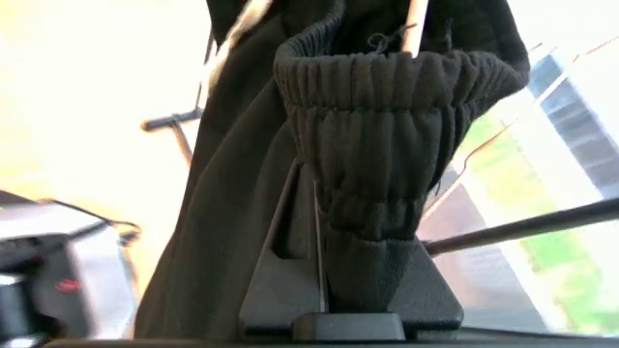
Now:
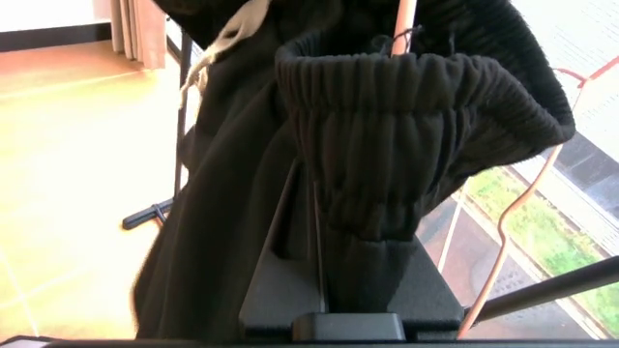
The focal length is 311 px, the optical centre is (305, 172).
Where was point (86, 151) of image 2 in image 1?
[120, 47]
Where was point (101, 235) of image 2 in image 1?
[128, 130]
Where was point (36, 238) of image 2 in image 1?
[71, 121]
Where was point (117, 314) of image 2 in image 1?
[137, 201]
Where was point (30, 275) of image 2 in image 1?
[65, 152]
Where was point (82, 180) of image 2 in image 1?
[115, 75]
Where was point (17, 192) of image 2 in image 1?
[56, 75]
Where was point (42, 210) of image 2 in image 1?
[77, 96]
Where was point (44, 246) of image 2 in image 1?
[78, 129]
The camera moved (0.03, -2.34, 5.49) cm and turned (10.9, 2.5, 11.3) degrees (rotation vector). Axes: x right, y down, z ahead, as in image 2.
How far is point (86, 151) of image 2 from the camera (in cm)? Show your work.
Same point in image 1: (120, 47)
Lens distortion: small
Without the rotation = (120, 47) rotated by (-10.9, -2.5, -11.3) degrees = (95, 147)
Disparity in x = 95 - 86 = 9 px, too small to triangulate
Depth ≈ 121.5 cm
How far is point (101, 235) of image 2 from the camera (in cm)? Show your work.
Same point in image 1: (128, 130)
Lens distortion: small
Without the rotation = (128, 130) rotated by (-10.9, -2.5, -11.3) degrees = (110, 227)
Disparity in x = 110 - 101 = 9 px, too small to triangulate
Depth ≈ 104.8 cm
